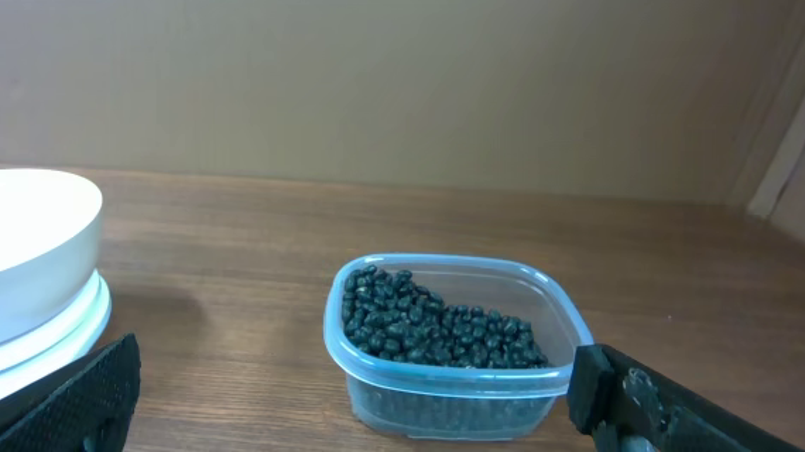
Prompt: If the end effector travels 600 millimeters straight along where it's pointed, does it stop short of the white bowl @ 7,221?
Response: no

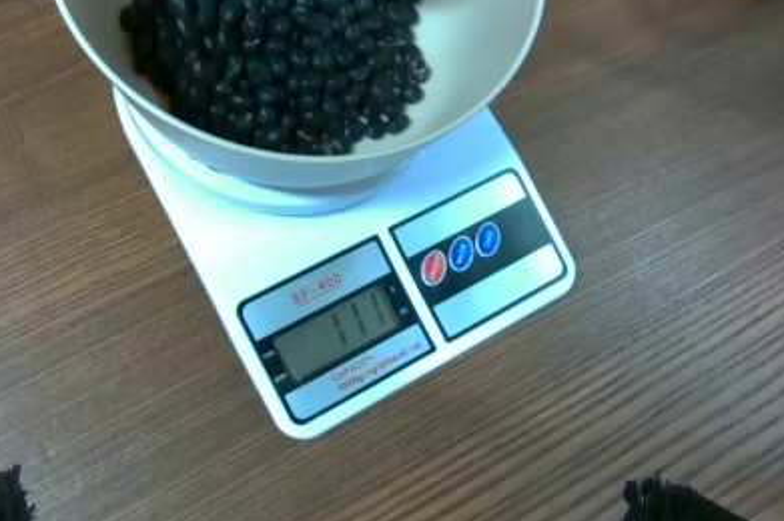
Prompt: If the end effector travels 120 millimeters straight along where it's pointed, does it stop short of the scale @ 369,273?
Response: yes

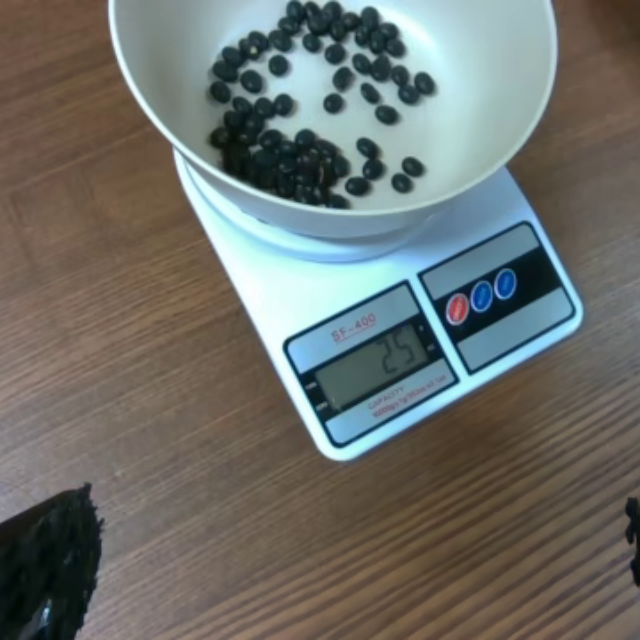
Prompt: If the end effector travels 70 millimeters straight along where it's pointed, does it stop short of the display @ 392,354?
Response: yes

